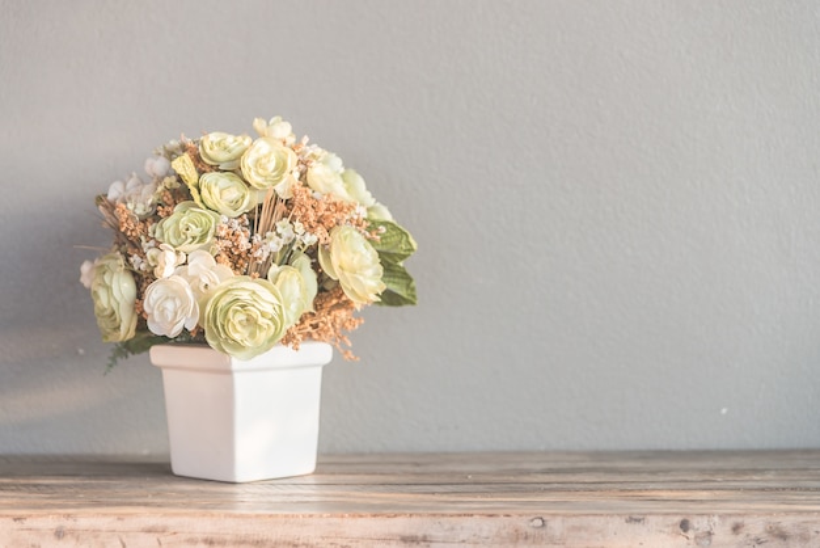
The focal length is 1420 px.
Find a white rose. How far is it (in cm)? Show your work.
Pixel: (170, 307)
Endpoints: (168, 277), (173, 336)
Apparent size = sqrt((173 - 168)**2 + (336 - 277)**2) = 59 px
Actual size ~ 3.8 cm
Depth = focal length * actual size / apparent size = 1420 * 3.8 / 59 = 91.5 cm
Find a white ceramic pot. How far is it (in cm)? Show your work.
Pixel: (242, 411)
Endpoints: (165, 408), (318, 412)
Apparent size = sqrt((318 - 165)**2 + (412 - 408)**2) = 153 px
Actual size ~ 10.3 cm
Depth = focal length * actual size / apparent size = 1420 * 10.3 / 153 = 95.6 cm
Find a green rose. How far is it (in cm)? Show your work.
Pixel: (114, 298)
Endpoints: (109, 253), (118, 341)
Apparent size = sqrt((118 - 109)**2 + (341 - 253)**2) = 88 px
Actual size ~ 5.9 cm
Depth = focal length * actual size / apparent size = 1420 * 5.9 / 88 = 95.2 cm
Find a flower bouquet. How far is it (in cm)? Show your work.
Pixel: (244, 248)
Endpoints: (84, 264), (409, 235)
Apparent size = sqrt((409 - 84)**2 + (264 - 235)**2) = 326 px
Actual size ~ 21.6 cm
Depth = focal length * actual size / apparent size = 1420 * 21.6 / 326 = 94.1 cm
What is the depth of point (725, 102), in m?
1.085
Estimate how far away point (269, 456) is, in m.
0.958
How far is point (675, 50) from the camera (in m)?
1.083
